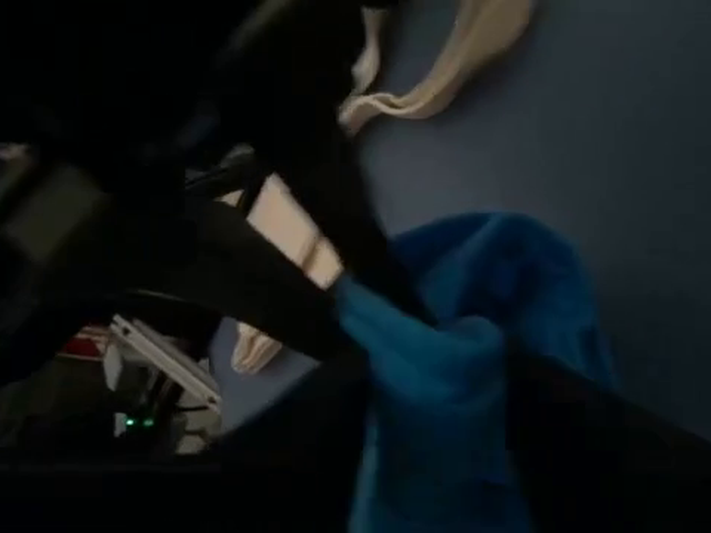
Estimate how far the spot at pixel (x=612, y=74) lies from the spot at pixel (x=248, y=283) in the physical scene.
(1) 0.194 m
(2) 0.374 m
(3) 0.101 m
(4) 0.052 m
Answer:
1
Give the depth of the spot at pixel (x=612, y=74) relative to the camera.
(1) 0.210 m
(2) 0.134 m
(3) 0.330 m
(4) 0.086 m
Answer:
1
What's the difference between how far the spot at pixel (x=680, y=65) is and how far the spot at pixel (x=86, y=265) is from the camera?
(1) 0.044 m
(2) 0.079 m
Answer:
2
distance from the spot at pixel (x=445, y=367) to the spot at pixel (x=680, y=65)?
(1) 0.179 m
(2) 0.332 m
Answer:
1
How far off is the spot at pixel (x=248, y=283) from whoever took this picture?
(1) 0.052 m
(2) 0.115 m
Answer:
2
How far away does the spot at pixel (x=445, y=367) sit from the point where this was shot?
(1) 0.195 m
(2) 0.044 m
(3) 0.092 m
(4) 0.412 m
Answer:
3
does the spot at pixel (x=2, y=224) sit closer to the lens than the spot at pixel (x=691, y=239) does
(1) No
(2) Yes
Answer:
2
